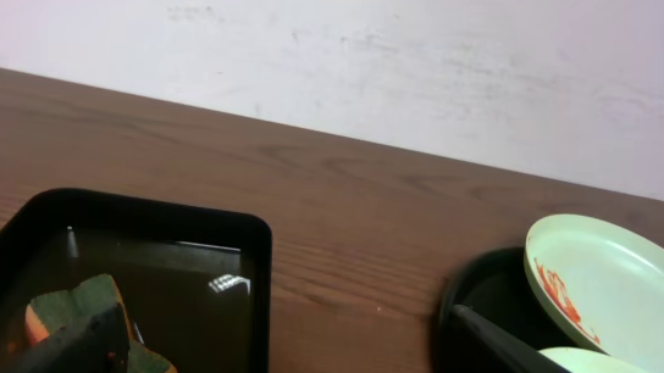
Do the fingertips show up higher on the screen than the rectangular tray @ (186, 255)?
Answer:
no
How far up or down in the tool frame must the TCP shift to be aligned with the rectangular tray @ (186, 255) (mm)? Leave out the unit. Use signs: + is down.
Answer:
129
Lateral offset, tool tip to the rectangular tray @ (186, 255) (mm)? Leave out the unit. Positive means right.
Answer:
-83
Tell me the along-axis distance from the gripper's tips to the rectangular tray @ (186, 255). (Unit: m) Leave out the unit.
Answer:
0.204
